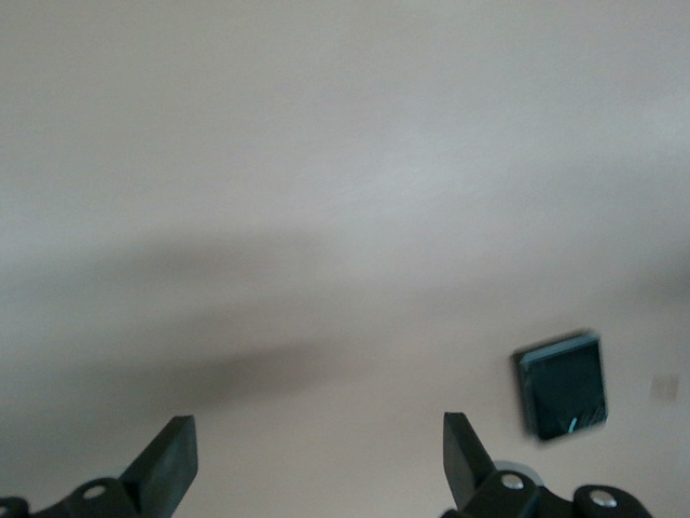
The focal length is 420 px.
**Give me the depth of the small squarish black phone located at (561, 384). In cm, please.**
The depth is 34.6 cm.

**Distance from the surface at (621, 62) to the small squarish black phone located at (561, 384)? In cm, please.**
About 26.6 cm apart.

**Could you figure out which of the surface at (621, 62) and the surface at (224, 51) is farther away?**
The more distant is the surface at (621, 62).

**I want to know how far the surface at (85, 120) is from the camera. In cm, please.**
Its depth is about 27.5 cm.

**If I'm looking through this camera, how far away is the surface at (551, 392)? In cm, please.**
Depth: 34.5 cm.

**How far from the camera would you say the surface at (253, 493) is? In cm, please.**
Roughly 32.3 cm from the viewpoint.

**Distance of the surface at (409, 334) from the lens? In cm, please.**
It's 32.9 cm away.

